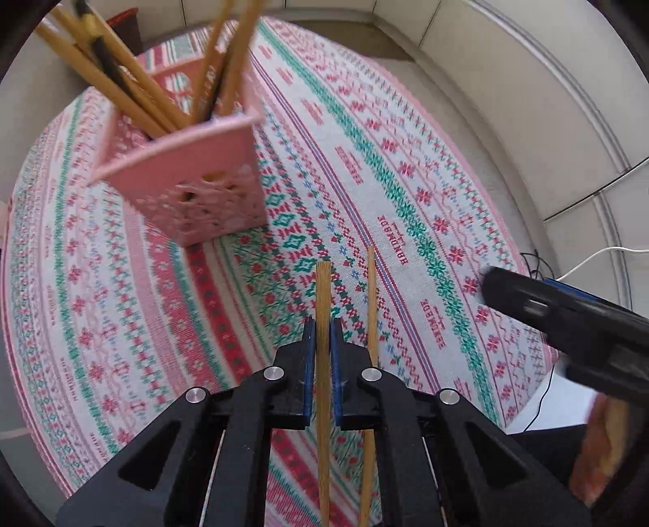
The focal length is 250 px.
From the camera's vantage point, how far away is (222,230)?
0.15m

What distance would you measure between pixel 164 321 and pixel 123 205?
10.8 cm

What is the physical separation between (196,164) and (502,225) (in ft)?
0.86

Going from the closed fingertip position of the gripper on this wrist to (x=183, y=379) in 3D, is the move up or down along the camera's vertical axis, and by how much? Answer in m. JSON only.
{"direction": "down", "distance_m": 0.042}

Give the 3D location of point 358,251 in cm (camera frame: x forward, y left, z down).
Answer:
(17.6, -2.4, -0.9)

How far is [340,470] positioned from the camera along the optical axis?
0.439 ft

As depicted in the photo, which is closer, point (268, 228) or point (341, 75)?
point (268, 228)

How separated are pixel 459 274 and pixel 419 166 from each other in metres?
0.10

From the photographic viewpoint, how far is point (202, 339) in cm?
14.5

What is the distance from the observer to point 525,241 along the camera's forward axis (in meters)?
0.54

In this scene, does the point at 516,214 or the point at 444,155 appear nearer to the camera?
the point at 444,155

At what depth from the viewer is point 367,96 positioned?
221mm

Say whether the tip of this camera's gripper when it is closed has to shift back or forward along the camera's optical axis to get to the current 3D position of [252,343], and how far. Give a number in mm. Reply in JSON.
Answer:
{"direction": "forward", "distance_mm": 20}

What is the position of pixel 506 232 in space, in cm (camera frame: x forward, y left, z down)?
(20.5, -18.5, -3.3)

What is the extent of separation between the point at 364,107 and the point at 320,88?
0.05m

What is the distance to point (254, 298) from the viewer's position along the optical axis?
0.517ft

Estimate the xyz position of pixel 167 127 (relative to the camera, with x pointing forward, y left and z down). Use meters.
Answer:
(0.098, 0.083, -0.072)

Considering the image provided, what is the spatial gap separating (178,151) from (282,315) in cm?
11.5

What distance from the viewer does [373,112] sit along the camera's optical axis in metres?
0.21

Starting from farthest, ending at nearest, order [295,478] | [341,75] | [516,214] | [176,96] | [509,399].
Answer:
[516,214] > [341,75] > [509,399] > [295,478] > [176,96]

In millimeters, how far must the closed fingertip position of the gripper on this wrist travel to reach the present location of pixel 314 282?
42

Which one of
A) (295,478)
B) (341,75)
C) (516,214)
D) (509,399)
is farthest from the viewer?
(516,214)

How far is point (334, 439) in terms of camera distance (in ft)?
0.46

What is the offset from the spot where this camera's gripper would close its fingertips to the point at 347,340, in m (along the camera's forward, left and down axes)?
(0.029, -0.015, 0.015)

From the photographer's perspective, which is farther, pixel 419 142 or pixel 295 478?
pixel 419 142

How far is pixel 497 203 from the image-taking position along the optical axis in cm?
55.4

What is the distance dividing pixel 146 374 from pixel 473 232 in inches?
11.38
